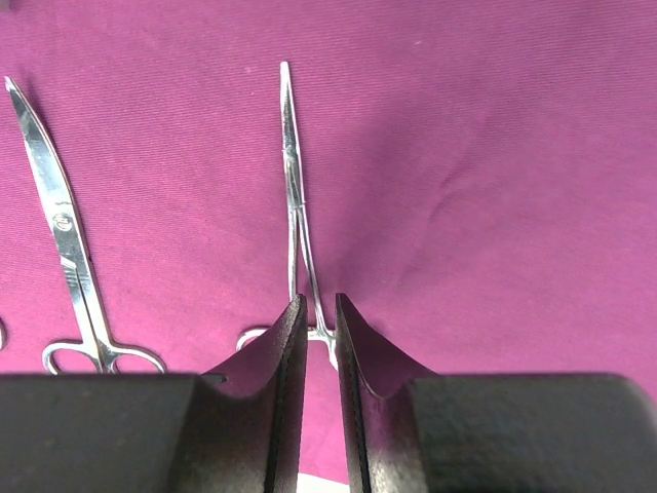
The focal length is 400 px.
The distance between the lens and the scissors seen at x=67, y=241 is 14.2 cm.
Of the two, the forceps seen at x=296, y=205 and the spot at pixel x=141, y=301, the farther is the spot at pixel x=141, y=301.
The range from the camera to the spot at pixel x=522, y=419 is 3.1 cm.
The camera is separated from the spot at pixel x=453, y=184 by 12.7 cm.
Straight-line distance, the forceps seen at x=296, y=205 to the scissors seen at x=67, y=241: 8.5 cm.
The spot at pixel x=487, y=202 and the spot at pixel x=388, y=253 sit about 3.7 cm from each other.
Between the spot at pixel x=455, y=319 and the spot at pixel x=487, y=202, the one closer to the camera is the spot at pixel x=487, y=202.
